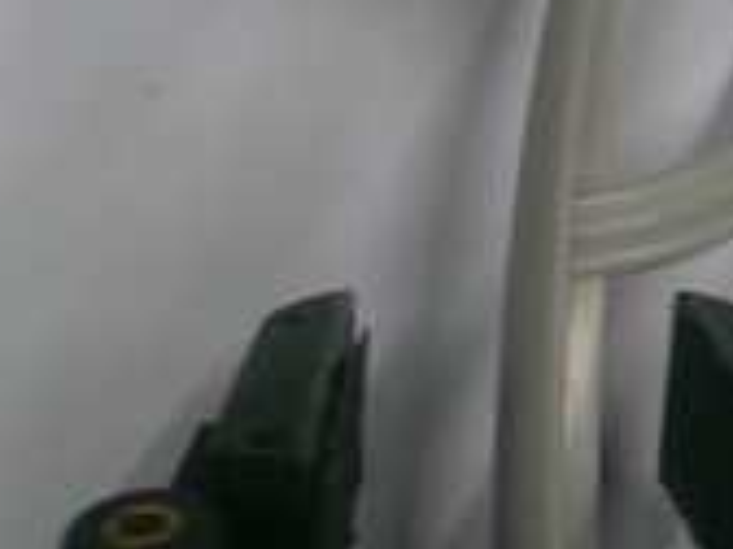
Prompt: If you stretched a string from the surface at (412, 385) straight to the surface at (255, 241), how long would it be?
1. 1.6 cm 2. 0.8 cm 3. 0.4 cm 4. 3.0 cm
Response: 4.

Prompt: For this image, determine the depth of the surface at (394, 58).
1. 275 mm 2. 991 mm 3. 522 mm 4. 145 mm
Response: 4.

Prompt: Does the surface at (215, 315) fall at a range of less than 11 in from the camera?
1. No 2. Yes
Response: 2.

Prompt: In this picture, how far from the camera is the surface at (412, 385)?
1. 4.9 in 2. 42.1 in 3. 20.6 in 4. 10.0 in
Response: 1.

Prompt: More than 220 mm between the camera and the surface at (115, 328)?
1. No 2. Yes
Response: 1.

